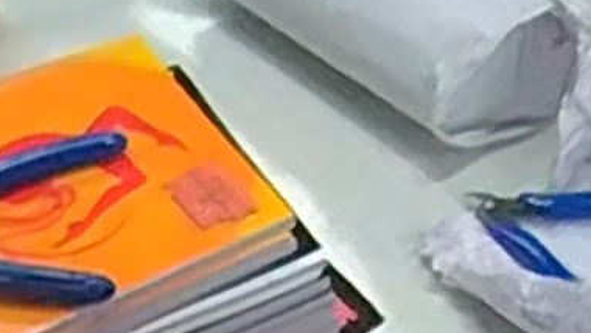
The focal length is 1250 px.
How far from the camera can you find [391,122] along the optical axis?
68.9 centimetres

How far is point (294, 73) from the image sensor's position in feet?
2.435

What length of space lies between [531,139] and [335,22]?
12.5 centimetres

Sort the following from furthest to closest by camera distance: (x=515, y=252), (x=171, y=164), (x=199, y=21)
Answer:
(x=199, y=21)
(x=515, y=252)
(x=171, y=164)

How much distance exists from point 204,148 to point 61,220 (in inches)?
2.43

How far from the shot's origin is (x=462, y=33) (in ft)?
2.101

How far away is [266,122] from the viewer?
0.750 metres

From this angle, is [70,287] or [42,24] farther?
[42,24]

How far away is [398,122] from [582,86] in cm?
11.1

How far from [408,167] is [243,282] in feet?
0.755

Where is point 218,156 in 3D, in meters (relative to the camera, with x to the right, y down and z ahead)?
(-0.030, -0.004, 0.493)

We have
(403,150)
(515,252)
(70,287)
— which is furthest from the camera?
(403,150)

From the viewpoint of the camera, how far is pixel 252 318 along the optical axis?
0.471 metres

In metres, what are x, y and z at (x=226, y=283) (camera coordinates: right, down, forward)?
(-0.025, 0.043, 0.461)

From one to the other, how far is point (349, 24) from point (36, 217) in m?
0.243

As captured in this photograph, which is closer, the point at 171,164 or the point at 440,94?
the point at 171,164

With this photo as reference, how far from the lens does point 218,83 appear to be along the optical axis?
2.565 ft

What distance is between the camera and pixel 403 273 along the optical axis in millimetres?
619

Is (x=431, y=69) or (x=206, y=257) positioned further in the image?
(x=431, y=69)

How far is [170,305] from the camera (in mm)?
455

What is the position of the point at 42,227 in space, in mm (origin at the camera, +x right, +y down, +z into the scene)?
(-95, 23, 480)

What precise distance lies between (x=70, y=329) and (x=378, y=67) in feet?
0.919

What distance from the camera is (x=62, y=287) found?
0.433 meters
